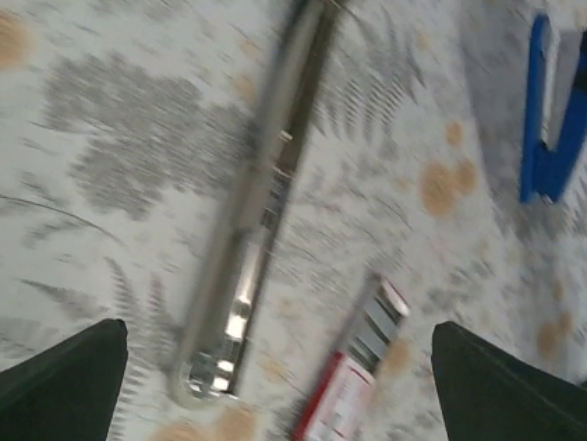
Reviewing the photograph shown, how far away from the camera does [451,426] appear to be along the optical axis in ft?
0.422

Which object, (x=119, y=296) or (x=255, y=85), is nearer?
(x=119, y=296)

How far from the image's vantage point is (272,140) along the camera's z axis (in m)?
0.333

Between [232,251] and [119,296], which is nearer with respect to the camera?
[119,296]

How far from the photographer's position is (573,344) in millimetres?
579

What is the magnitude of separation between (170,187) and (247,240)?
0.055m

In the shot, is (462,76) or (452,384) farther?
(462,76)

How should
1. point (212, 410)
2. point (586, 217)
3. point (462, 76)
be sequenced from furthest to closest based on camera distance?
point (586, 217) > point (462, 76) > point (212, 410)

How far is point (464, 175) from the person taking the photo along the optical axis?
479 millimetres

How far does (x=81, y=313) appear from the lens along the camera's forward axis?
27.7cm

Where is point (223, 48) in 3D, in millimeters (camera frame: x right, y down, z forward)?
(-43, -105, 340)

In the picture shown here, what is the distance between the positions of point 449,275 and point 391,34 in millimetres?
201

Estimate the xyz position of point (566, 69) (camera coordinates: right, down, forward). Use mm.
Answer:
(214, -118, 433)

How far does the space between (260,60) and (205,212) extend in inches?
4.23

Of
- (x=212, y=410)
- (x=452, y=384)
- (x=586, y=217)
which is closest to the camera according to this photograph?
(x=452, y=384)

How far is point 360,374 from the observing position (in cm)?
36.9

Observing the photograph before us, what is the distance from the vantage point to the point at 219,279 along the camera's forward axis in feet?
1.059

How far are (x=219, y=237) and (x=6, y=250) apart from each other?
0.386 ft

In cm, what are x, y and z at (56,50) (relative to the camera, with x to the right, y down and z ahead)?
(-12.1, -8.6, 28.1)

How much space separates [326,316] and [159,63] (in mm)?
195

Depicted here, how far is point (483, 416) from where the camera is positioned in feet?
0.354

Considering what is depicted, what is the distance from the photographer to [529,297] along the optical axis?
53.1 cm

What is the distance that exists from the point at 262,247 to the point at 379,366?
138 millimetres
